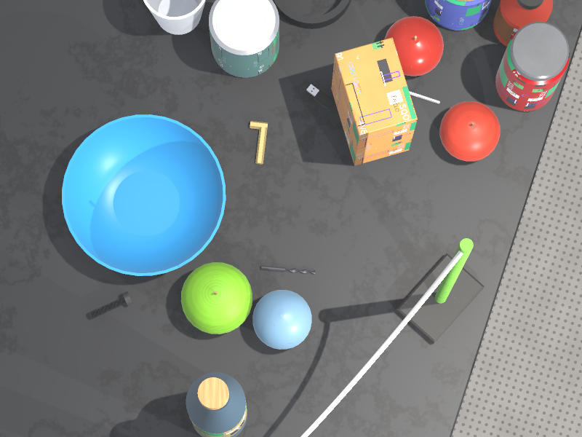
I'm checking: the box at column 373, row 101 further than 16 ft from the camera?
no

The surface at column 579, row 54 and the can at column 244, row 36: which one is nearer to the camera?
the can at column 244, row 36

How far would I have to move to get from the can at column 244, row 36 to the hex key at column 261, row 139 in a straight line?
0.4 ft

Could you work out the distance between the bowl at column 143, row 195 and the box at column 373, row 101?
1.0 ft

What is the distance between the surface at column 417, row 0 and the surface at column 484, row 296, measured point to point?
1.1 ft

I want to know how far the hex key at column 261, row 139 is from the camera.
8.4 ft

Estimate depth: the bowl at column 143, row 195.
8.4 ft

